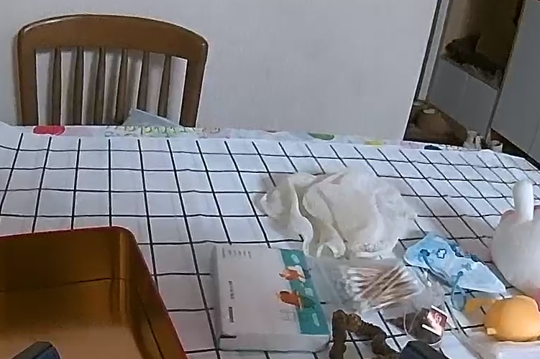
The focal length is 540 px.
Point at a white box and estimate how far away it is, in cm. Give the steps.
Pixel: (265, 289)
Edges: (218, 297), (319, 298)
Span in pixels = sqrt((319 - 218)^2 + (298 - 297)^2) = 101 px
Real span: about 8.4 cm
Depth = focal length * real span / span in pixels = 540 * 8.4 / 101 = 44.9 cm
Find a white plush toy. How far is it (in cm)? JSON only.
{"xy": [537, 247], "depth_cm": 47.8}
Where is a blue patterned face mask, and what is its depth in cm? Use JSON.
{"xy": [433, 253], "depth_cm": 53.1}
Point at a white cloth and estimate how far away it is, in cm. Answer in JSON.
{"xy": [353, 215], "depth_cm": 53.2}
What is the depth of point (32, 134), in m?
0.660
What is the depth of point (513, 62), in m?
2.517
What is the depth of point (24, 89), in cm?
120.7
